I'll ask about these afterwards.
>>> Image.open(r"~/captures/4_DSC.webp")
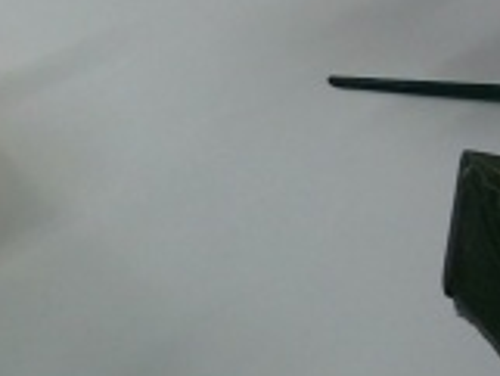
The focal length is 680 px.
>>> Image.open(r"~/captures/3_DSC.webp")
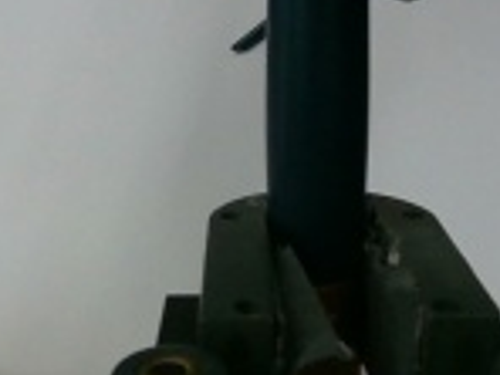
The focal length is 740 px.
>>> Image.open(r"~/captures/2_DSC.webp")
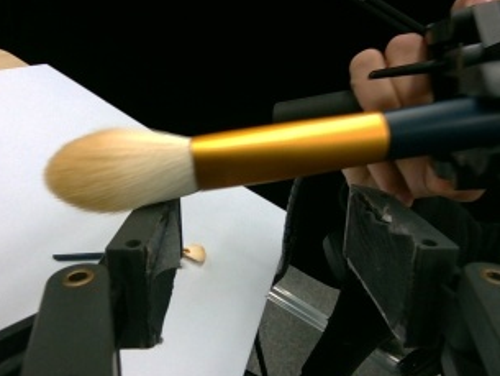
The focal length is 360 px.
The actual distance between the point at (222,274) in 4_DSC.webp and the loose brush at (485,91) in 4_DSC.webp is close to 189mm.
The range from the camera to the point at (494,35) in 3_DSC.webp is 288mm.
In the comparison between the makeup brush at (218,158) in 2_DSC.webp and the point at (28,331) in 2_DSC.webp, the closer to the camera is the point at (28,331) in 2_DSC.webp.
